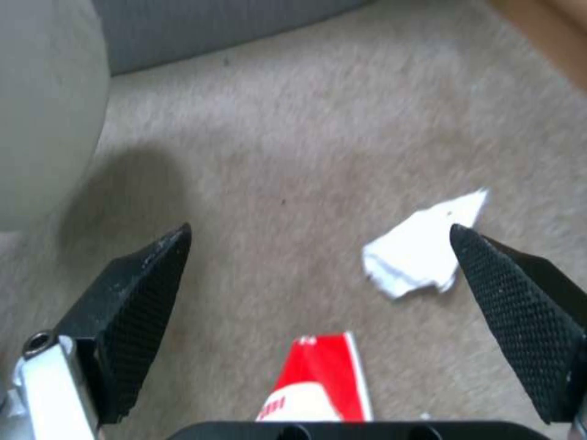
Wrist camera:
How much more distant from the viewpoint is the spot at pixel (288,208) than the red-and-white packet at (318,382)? About 12.0 cm.
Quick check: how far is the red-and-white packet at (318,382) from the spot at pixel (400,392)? About 7.7 cm.
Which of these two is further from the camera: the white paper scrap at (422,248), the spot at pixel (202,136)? The spot at pixel (202,136).
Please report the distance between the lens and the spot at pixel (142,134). About 44.6 cm.
